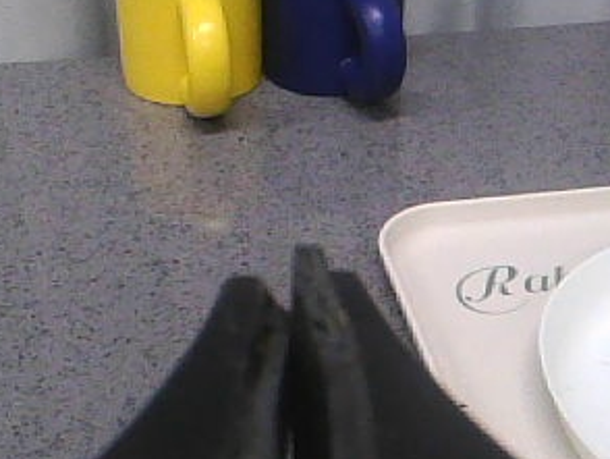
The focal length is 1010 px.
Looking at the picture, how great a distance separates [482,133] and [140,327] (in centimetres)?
23.8

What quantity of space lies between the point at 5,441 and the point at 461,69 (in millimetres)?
383

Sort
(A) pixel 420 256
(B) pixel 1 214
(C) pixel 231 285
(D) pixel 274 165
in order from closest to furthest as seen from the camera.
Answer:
(C) pixel 231 285
(A) pixel 420 256
(B) pixel 1 214
(D) pixel 274 165

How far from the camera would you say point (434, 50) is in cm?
66.8

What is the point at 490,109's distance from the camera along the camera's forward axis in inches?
23.38

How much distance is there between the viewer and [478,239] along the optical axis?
1.546 ft

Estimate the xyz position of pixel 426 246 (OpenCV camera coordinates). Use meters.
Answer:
(0.055, 0.007, 0.467)

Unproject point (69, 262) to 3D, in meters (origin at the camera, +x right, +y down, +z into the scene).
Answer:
(-0.106, 0.015, 0.463)

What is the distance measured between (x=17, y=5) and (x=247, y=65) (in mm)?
163

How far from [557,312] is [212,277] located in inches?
5.79

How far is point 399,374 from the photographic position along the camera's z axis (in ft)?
0.312

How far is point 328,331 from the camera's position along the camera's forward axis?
10.5 centimetres

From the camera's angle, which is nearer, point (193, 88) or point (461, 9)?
point (193, 88)

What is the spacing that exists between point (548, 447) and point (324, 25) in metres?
0.296

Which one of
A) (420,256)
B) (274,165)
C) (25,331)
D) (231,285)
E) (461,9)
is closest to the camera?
(231,285)

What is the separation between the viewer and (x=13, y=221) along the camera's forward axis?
0.493 metres

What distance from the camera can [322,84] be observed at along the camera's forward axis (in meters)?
0.603

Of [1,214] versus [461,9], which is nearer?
[1,214]

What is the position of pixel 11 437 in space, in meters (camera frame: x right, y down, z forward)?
(-0.104, 0.072, 0.370)

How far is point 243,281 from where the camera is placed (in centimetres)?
11.8

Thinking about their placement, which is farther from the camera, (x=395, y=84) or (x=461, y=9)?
(x=461, y=9)

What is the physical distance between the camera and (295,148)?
0.553 metres

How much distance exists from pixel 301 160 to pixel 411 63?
148 mm
